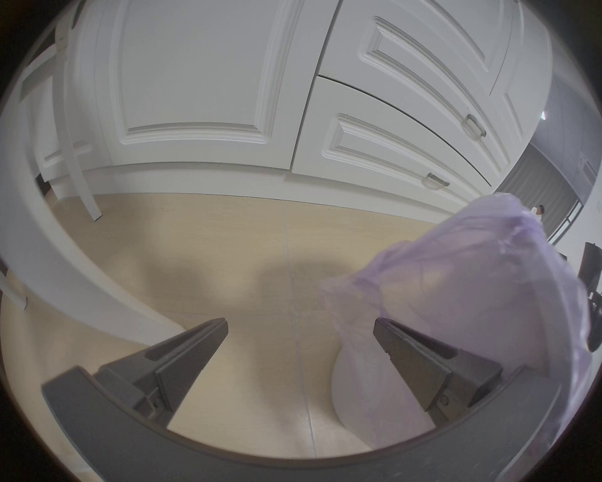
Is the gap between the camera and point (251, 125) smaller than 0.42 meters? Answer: yes
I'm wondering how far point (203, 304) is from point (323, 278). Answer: roughly 0.193 meters
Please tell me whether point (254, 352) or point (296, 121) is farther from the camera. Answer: point (296, 121)
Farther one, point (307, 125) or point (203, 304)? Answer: point (307, 125)
